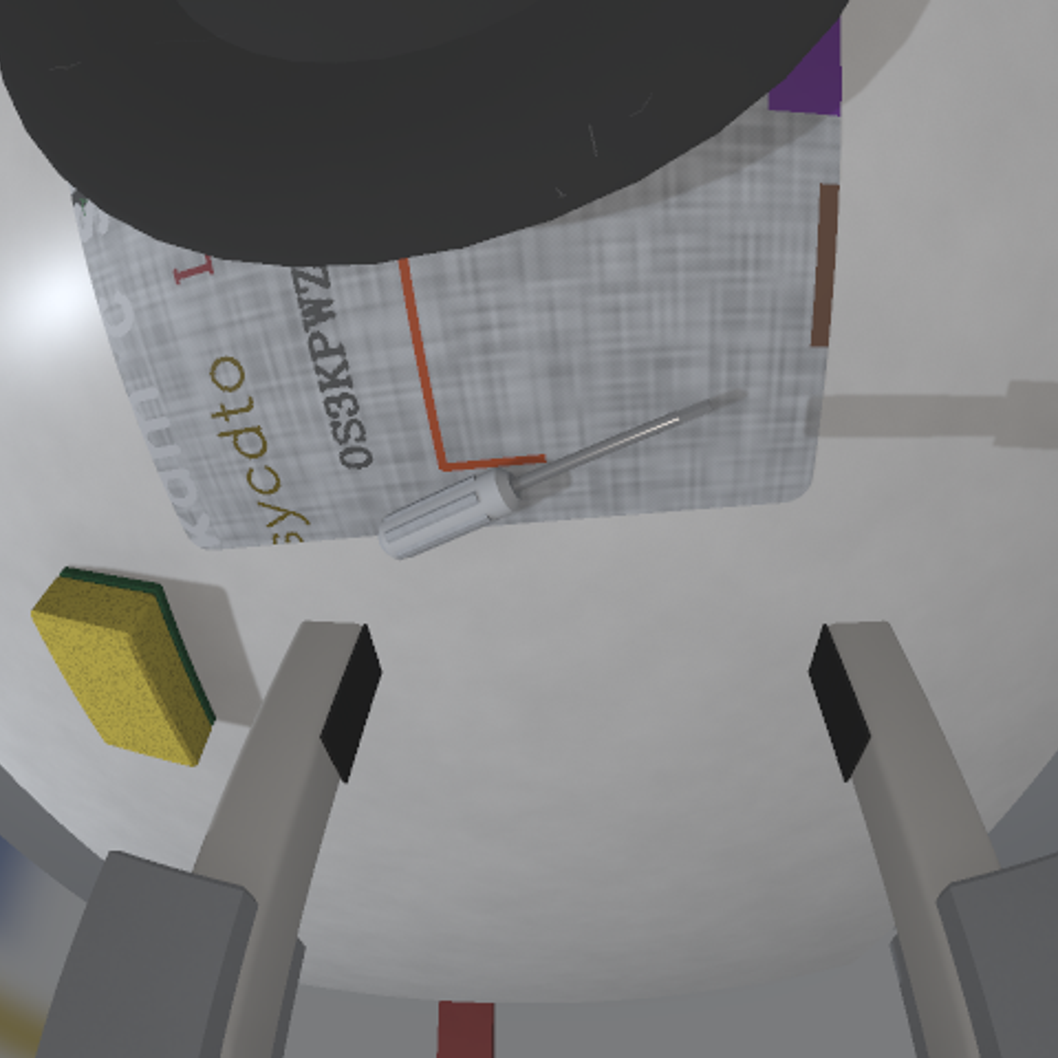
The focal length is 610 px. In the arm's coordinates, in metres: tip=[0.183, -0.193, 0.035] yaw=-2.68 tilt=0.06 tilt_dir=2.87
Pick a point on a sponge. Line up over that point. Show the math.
Sponge: pixel (126, 664)
Where the gripper would land: (582, 423)
Gap right in the image ≈ -0.190 m
Gap up in the image ≈ -0.079 m
Image right, in the arm's axes = (cos(yaw), sin(yaw)) = (cos(-2.68), sin(-2.68)) = (-0.895, -0.445)
Image up, in the arm's axes = (-sin(yaw), cos(yaw)) = (0.445, -0.895)
Move = gap right × image right + gap up × image up = -0.190 × (-0.895, -0.445) + (-0.079) × (0.445, -0.895) = (0.135, 0.155) m
Target = tip + move = (0.183, -0.193) + (0.135, 0.155) = (0.318, -0.038) m
Distance to move = √(0.135² + 0.155²) = 0.206 m
Lined up already (within 0.02 m)? 0.206 ≥ 0.02, so no
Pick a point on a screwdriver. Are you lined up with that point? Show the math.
Screwdriver: pixel (499, 492)
Where the gripper would land: (582, 423)
Gap right in the image ≈ -0.025 m
Gap up in the image ≈ -0.015 m
Image right, in the arm's axes = (cos(yaw), sin(yaw)) = (cos(-2.68), sin(-2.68)) = (-0.895, -0.445)
Image up, in the arm's axes = (-sin(yaw), cos(yaw)) = (0.445, -0.895)
Move = gap right × image right + gap up × image up = -0.025 × (-0.895, -0.445) + (-0.015) × (0.445, -0.895) = (0.016, 0.025) m
Target = tip + move = (0.183, -0.193) + (0.016, 0.025) = (0.199, -0.168) m
Distance to move = √(0.016² + 0.025²) = 0.030 m
Lined up (within 0.02 m)? 0.030 ≥ 0.02, so no
